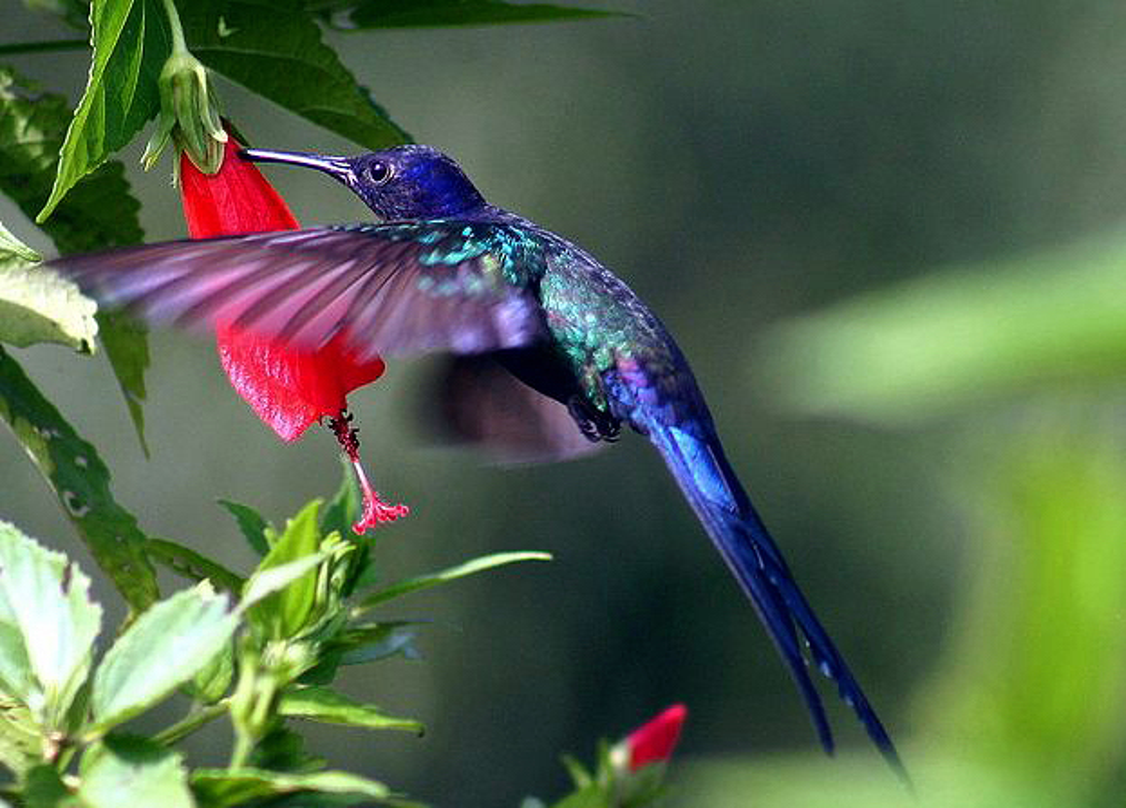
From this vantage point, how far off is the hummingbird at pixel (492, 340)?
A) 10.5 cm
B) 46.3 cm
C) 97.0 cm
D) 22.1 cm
B) 46.3 cm
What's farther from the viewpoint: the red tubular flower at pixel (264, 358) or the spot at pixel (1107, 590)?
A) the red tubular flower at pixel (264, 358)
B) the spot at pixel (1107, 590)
A) the red tubular flower at pixel (264, 358)
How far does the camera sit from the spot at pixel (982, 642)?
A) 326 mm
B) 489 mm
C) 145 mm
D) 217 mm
D) 217 mm
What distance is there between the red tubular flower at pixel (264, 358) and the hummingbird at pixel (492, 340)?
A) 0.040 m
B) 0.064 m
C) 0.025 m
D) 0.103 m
A) 0.040 m
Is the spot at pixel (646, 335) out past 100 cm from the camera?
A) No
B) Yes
A) No
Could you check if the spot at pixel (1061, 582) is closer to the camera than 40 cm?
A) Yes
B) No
A) Yes
